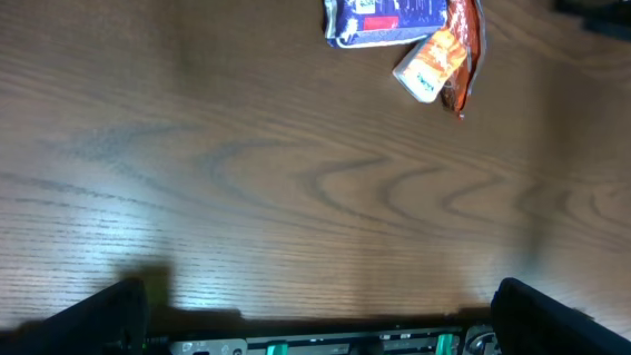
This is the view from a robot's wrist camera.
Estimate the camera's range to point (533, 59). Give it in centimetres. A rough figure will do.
51
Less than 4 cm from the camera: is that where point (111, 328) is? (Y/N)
N.
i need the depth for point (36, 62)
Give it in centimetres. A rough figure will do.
29
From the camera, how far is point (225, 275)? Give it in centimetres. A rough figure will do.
38
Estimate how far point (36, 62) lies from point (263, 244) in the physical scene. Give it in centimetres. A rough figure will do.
26
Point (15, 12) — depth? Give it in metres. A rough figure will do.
0.28
